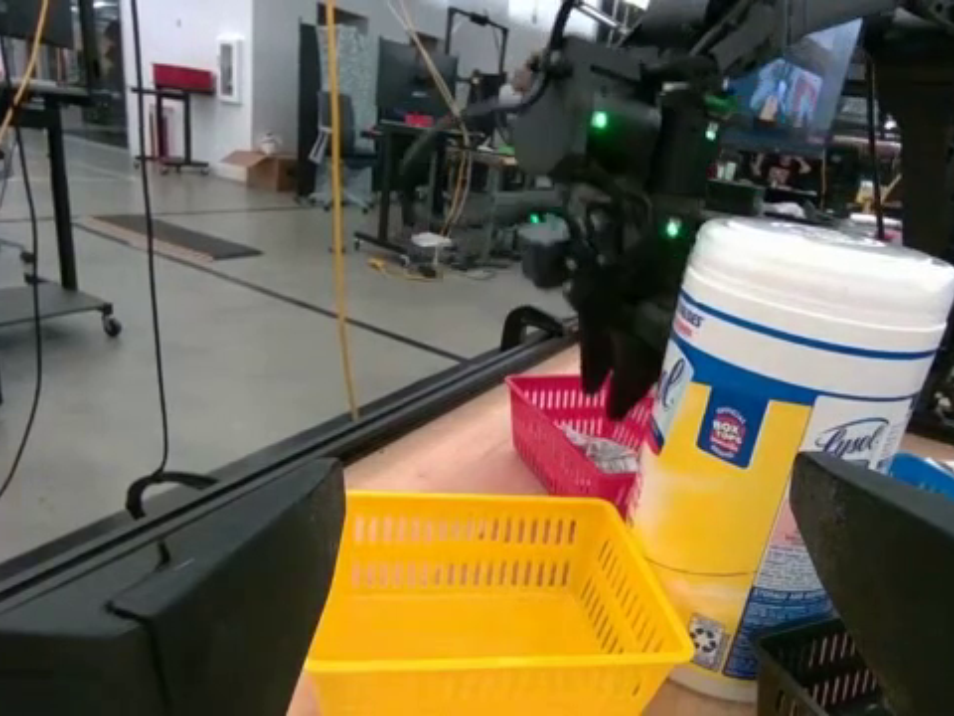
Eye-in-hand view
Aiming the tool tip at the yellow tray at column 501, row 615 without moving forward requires 0 in to the left and 7 in down.
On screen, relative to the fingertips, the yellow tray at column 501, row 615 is lower.
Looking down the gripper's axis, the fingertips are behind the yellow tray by 7 in.
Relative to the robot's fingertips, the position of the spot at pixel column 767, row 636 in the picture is lower.
